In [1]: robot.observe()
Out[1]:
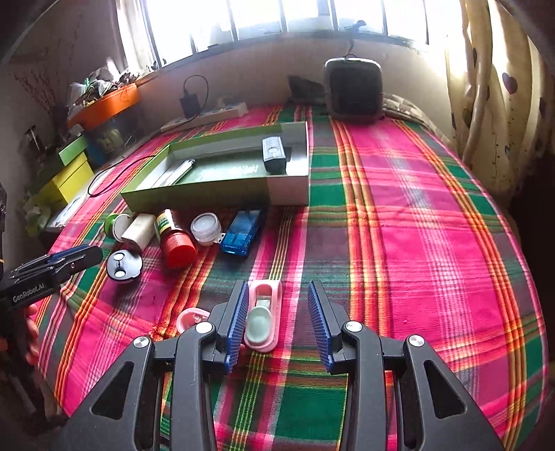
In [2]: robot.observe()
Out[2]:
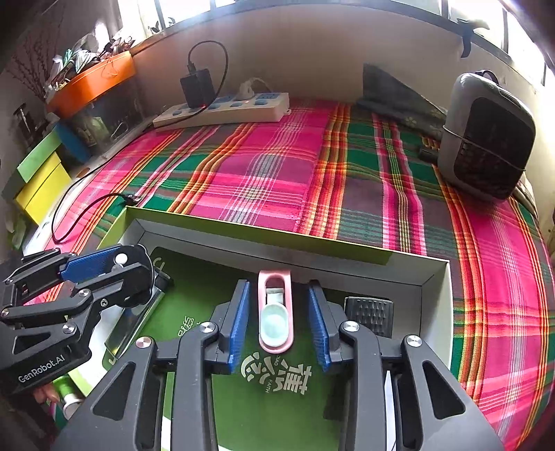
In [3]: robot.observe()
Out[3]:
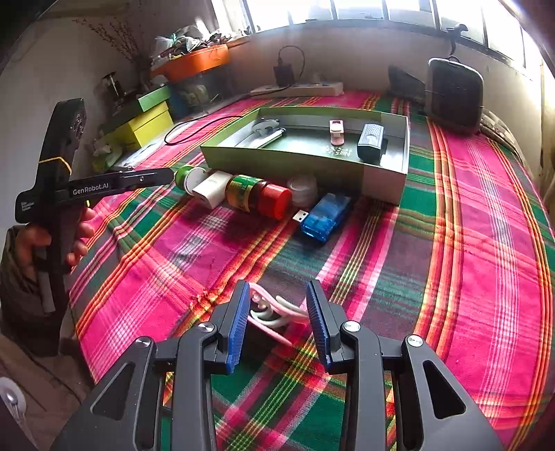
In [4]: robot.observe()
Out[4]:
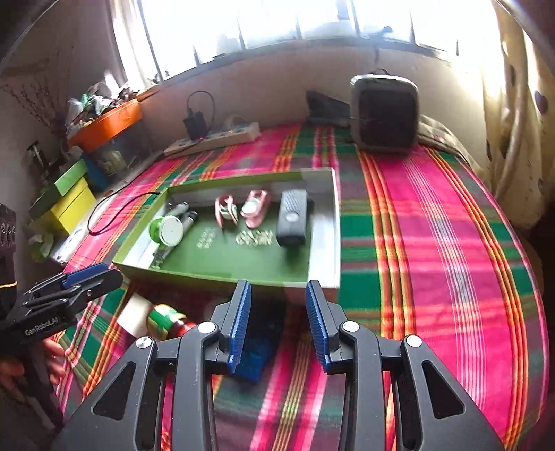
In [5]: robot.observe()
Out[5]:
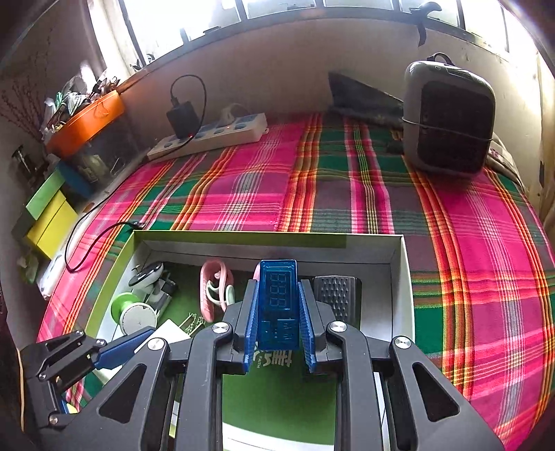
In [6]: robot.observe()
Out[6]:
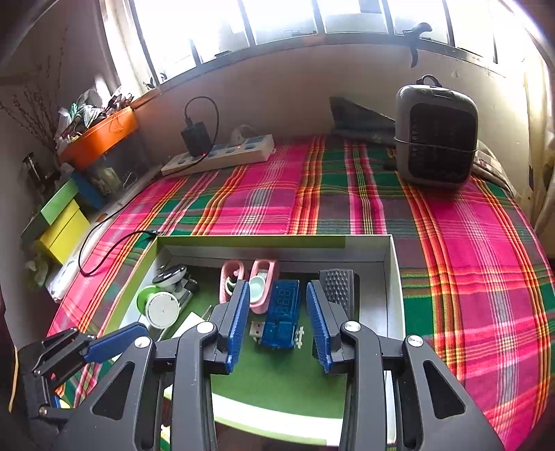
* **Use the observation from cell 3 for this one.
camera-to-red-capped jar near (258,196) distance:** 17.3 centimeters
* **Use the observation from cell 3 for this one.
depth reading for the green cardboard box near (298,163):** 19.5 centimeters
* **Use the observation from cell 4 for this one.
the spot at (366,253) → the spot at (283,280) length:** 8.2 centimeters
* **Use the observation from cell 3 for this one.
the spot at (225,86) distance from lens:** 61.8 centimeters
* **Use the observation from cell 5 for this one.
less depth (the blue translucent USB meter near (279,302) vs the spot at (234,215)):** the blue translucent USB meter near (279,302)
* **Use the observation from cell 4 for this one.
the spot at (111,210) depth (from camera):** 38.1 centimeters
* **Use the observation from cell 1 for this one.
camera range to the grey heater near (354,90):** 31.8 centimeters
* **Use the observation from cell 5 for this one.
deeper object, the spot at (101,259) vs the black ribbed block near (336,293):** the spot at (101,259)
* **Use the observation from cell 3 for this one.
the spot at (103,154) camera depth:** 47.6 centimeters
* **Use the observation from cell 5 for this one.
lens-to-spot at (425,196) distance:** 18.1 centimeters
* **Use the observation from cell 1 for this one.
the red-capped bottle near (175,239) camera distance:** 16.5 centimeters
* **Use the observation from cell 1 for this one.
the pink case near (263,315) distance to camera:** 11.8 centimeters
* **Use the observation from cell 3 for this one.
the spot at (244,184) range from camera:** 18.1 centimeters
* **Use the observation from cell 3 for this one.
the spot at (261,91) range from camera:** 50.5 centimeters
